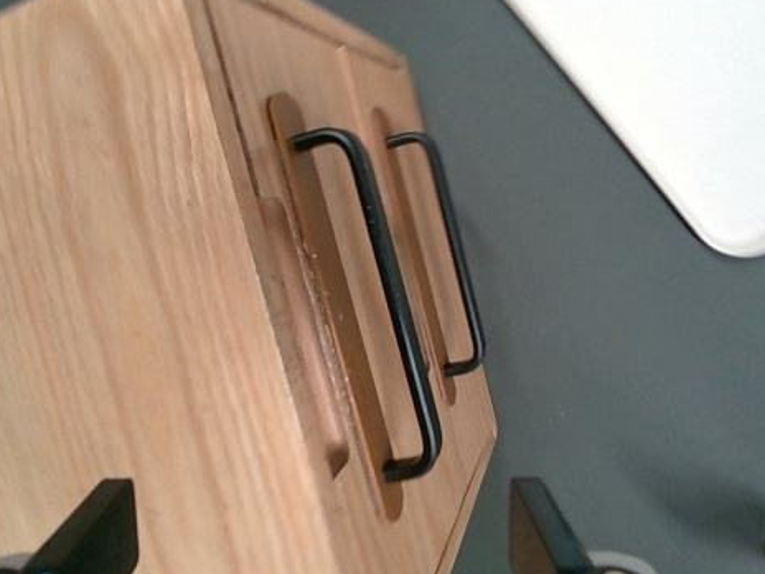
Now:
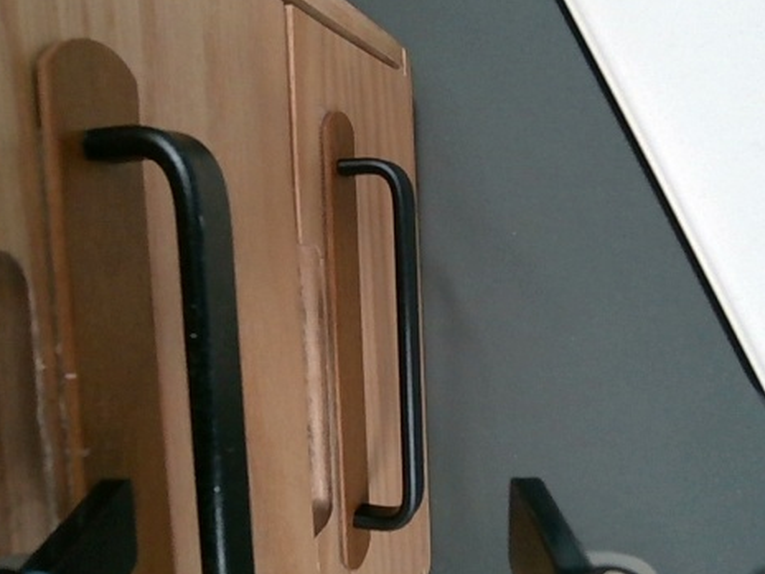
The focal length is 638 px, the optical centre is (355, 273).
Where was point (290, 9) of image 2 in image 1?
[342, 49]
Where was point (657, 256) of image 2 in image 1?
[608, 162]
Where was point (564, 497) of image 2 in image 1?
[581, 348]
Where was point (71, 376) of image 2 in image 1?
[314, 256]
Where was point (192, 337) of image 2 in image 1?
[371, 222]
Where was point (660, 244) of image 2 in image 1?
[609, 153]
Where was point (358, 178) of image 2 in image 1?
[399, 148]
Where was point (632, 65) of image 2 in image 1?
[564, 32]
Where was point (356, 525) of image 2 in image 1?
[446, 375]
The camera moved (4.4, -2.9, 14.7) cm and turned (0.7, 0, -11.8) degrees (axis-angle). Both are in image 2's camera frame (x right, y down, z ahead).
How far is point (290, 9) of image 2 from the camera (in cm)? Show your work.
In image 1: (342, 49)
Lens distortion: small
Corrected for the turn = (342, 49) rotated by (-0.7, 0, 11.8) degrees = (387, 60)
Disparity in x = 387 - 290 = 97 px
Pixels from centre = 387 - 355 = 32 px
Depth = (focal length * move right - pixels from centre * move ahead) / disparity = (638 * 4.4 - 32 * 14.7) / 97 = (2807.2 - 470.4) / 97 = 2336.8 / 97 = 24.1 cm
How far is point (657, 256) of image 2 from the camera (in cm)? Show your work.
In image 1: (608, 162)
Lens distortion: small
Corrected for the turn = (608, 162) rotated by (-0.7, 0, 11.8) degrees = (624, 224)
Disparity in x = 624 - 657 = -33 px
Pixels from centre = 624 - 355 = 269 px
Depth = (focal length * move right - pixels from centre * move ahead) / disparity = (638 * 4.4 - 269 * 14.7) / (-33) = (2807.2 - 3954.3) / (-33) = -1147.1 / (-33) = 34.8 cm
